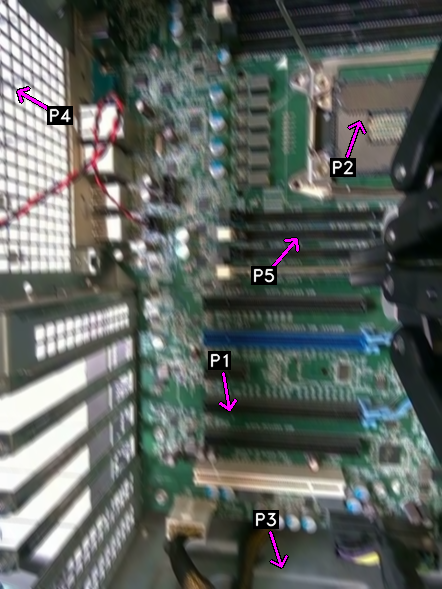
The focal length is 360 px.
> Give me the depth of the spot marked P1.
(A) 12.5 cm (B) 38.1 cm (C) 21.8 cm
C
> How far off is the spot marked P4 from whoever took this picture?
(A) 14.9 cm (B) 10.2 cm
A
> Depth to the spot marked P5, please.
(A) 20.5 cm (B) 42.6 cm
A
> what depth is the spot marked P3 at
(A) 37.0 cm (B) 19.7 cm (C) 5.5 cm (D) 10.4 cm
B
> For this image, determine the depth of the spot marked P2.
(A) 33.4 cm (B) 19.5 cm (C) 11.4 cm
B
